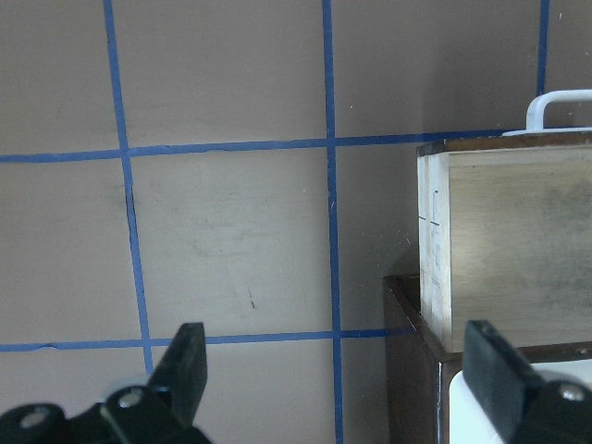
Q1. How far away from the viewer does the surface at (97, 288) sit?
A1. 52.2 centimetres.

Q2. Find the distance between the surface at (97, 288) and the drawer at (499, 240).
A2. 45.0 centimetres.

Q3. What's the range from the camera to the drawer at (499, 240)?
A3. 38.9 centimetres.

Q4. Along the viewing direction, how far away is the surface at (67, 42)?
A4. 47.3 centimetres.

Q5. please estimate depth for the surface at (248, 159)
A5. 49.6 centimetres.

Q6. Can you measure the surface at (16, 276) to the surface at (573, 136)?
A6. 59.6 centimetres.

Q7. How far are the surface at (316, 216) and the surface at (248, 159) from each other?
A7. 10.3 centimetres.

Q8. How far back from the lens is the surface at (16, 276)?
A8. 51.9 centimetres.

